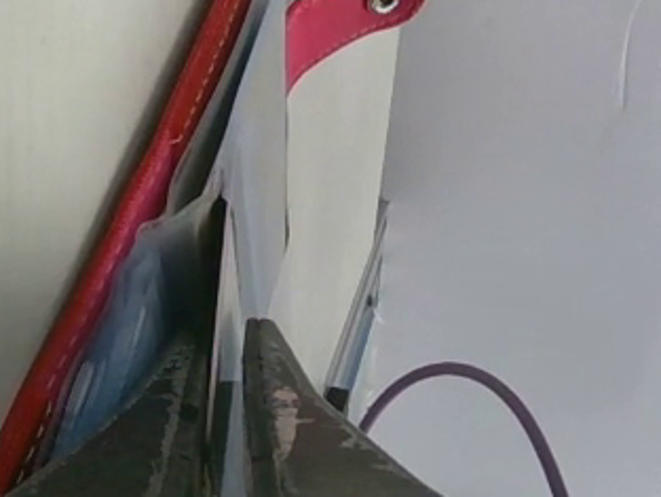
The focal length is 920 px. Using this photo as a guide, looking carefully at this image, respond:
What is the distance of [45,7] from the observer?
91 millimetres

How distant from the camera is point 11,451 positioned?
101mm

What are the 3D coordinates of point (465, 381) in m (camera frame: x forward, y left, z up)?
(0.687, -0.096, -0.097)

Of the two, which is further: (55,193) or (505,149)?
(505,149)

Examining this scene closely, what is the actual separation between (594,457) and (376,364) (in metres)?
0.172

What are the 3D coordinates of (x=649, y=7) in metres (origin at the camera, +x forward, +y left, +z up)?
(0.554, -0.186, 0.142)

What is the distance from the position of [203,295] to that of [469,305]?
0.531 m

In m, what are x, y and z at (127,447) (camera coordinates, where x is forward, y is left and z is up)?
(0.091, 0.021, -0.020)

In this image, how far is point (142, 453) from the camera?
89mm

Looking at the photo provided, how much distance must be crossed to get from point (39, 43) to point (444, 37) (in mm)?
514

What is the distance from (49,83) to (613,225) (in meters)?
0.564

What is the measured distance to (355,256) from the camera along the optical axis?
47.6 centimetres

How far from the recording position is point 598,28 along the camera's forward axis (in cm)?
56.4

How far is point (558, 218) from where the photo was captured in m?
0.622

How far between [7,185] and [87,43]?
23 millimetres

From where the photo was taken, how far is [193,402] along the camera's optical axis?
104 millimetres

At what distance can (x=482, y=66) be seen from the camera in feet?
1.924

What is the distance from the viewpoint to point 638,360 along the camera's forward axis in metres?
0.656

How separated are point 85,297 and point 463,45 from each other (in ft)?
1.643
